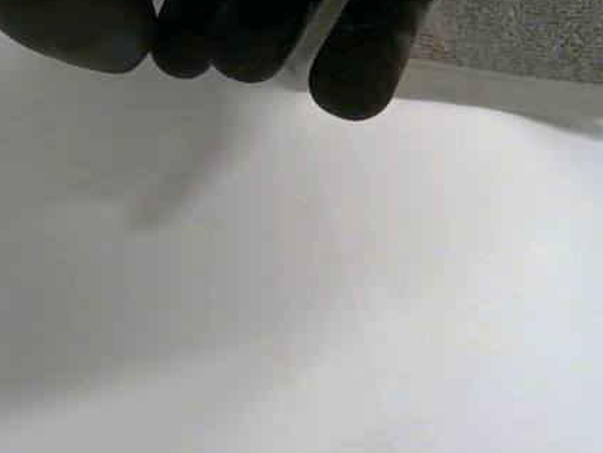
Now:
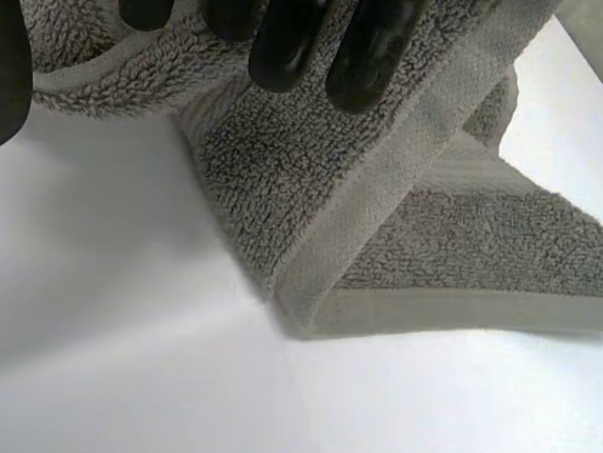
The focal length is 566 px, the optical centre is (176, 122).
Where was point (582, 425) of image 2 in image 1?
[567, 199]
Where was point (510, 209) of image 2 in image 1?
out of view
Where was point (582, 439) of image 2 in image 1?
[563, 209]
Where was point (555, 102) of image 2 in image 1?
out of view
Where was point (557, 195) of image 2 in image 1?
out of view
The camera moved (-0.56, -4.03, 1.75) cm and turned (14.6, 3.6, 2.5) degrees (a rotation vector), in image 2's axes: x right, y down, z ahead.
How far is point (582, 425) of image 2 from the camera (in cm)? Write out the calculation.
Match in image 1: (567, 199)
Lens distortion: small
With the camera's turn undone = (567, 199) rotated by (-14.6, -3.6, -2.5) degrees = (546, 330)
Shift in y = 330 - 425 = -95 px
Pixels from centre = 330 - 122 = 208 px
Depth = (focal length * move down - pixels from centre * move ahead) / shift = (566 * (-4.03) - 208 * 1.75) / (-95) = (-2280.98 - 364) / (-95) = -2644.98 / (-95) = 27.8 cm
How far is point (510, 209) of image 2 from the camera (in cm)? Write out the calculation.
Match in image 1: out of view, so can't triangulate
Depth by eye ≈ 28.2 cm
